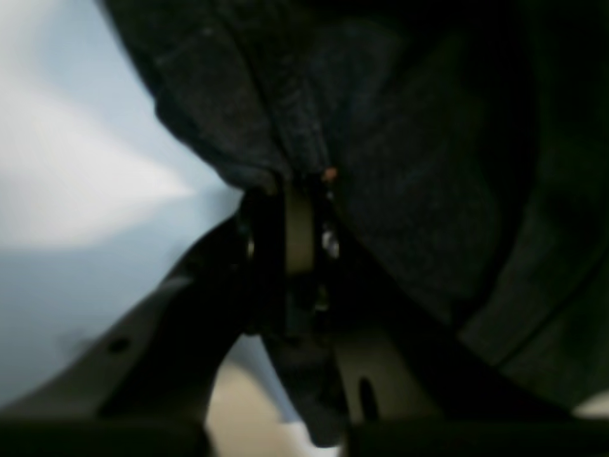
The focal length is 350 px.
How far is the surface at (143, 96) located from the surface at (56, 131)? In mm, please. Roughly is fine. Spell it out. thirty-two millimetres
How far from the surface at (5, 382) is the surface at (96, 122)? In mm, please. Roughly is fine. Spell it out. one hundred thirty-eight millimetres
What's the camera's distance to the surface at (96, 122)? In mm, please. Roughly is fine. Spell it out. one hundred seven millimetres
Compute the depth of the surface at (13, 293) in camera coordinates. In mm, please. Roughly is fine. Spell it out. one hundred thirty-two millimetres
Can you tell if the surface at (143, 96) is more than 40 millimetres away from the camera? yes
